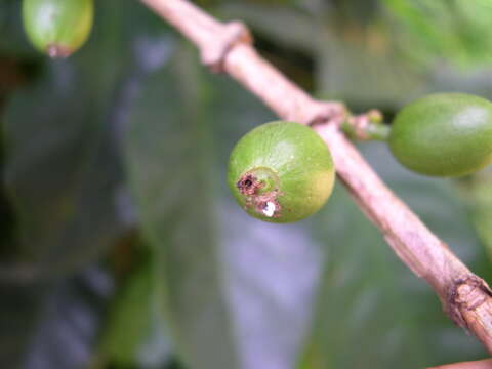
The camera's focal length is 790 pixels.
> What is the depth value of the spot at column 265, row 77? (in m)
Somewhere near 0.117 m.
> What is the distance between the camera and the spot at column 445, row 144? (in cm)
10.1 cm or so.
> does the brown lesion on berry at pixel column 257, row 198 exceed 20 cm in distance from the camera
nope
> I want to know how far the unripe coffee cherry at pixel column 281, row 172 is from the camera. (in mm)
Estimated at 89 mm.
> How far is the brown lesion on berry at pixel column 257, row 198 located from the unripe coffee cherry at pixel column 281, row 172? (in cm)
approx 0.4 cm
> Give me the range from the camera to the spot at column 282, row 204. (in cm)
It's roughly 8.8 cm from the lens.
